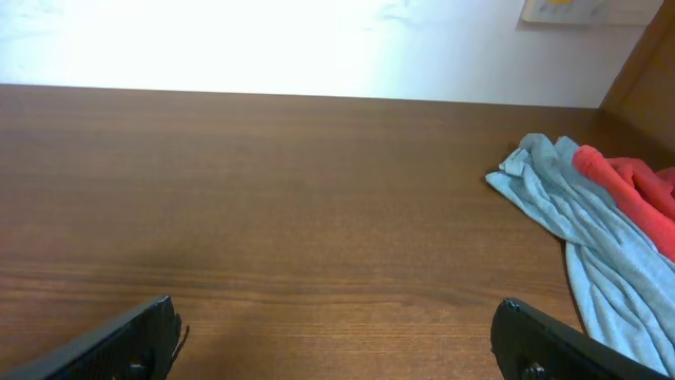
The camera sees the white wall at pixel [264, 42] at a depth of 55 cm.
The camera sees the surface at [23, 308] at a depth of 26 cm.
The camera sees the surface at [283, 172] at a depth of 42 cm.
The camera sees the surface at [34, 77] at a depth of 57 cm.
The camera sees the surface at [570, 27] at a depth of 56 cm.
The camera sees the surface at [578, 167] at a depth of 36 cm.
